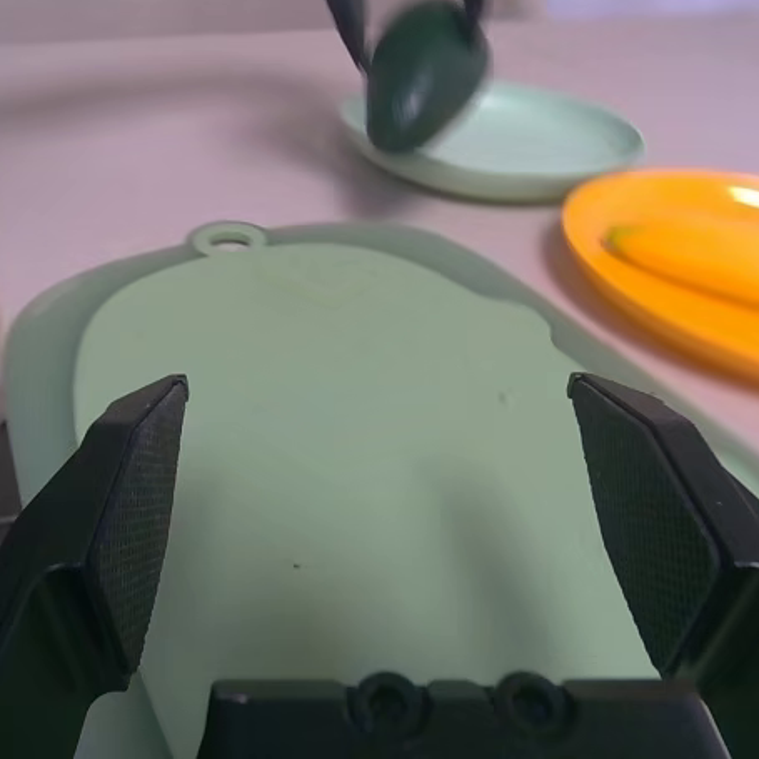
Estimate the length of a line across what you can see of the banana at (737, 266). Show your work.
Physical span ≈ 3.4 cm
Edge pixels: (733, 297), (744, 224)
Span in the image = √((744 − 733)² + (297 − 224)²) = 74 px
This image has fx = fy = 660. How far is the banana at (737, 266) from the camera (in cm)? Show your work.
Depth = focal length × physical span ÷ span in the image = 660 × 3.4 ÷ 74 = 30.3 cm
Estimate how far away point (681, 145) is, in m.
0.478
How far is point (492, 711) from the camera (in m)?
0.060
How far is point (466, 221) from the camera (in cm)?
36.7
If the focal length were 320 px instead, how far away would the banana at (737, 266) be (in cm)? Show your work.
Depth = focal length × physical span ÷ span in the image = 320 × 3.4 ÷ 74 = 14.7 cm
